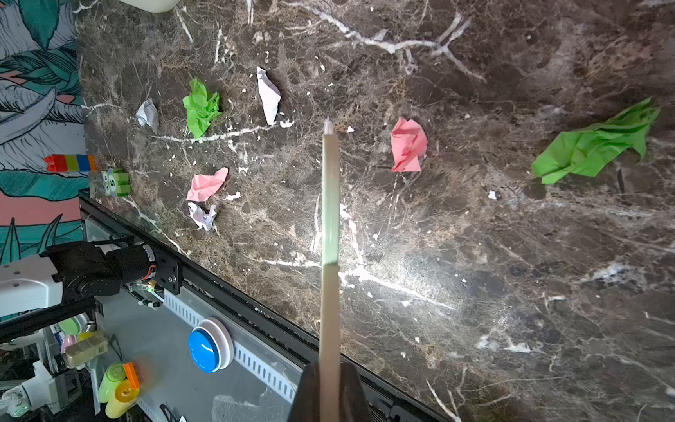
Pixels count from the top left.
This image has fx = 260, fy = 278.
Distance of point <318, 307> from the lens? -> 34.1 cm
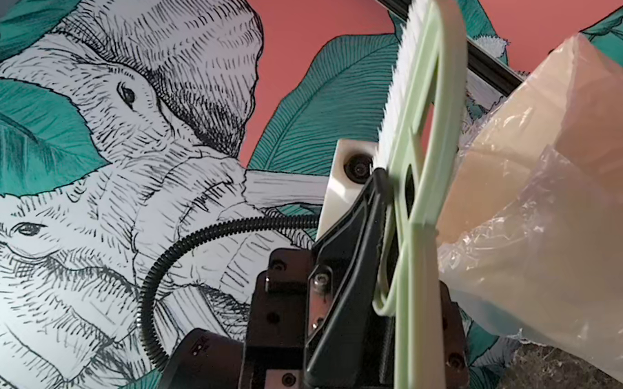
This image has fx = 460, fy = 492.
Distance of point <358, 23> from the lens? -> 82.3 cm
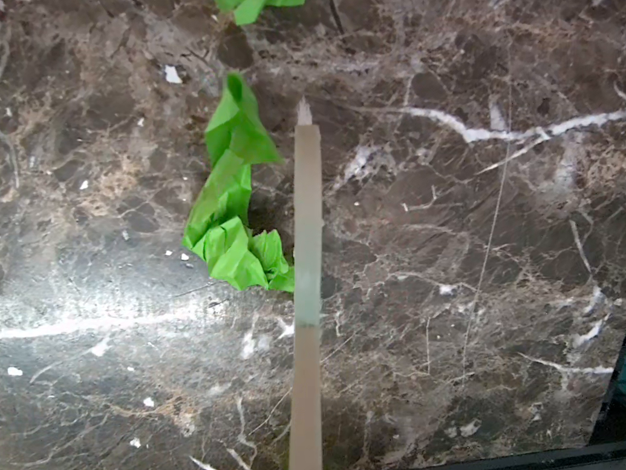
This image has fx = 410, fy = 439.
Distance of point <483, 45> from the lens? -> 22.0 cm
